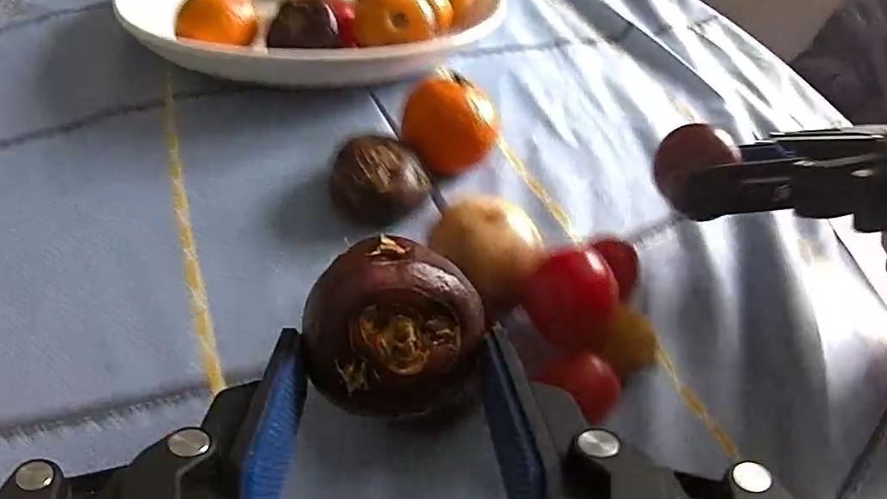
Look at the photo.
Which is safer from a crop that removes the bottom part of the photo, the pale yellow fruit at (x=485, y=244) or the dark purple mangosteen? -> the pale yellow fruit
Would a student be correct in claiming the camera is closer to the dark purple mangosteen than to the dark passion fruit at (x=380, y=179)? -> yes
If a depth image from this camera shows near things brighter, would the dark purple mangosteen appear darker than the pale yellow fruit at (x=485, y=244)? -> no
